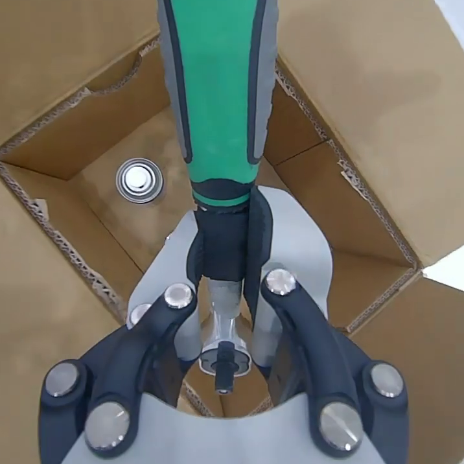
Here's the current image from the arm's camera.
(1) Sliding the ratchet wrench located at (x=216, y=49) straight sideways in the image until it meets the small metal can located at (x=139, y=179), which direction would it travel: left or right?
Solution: left
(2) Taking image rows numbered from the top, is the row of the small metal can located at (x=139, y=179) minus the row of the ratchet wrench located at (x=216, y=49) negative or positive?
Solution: positive
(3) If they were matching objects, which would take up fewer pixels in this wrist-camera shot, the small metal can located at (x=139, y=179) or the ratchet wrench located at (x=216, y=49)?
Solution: the small metal can
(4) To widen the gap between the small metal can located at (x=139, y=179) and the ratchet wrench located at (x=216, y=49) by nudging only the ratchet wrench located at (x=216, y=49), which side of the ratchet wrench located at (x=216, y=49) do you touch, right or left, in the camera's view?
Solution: left
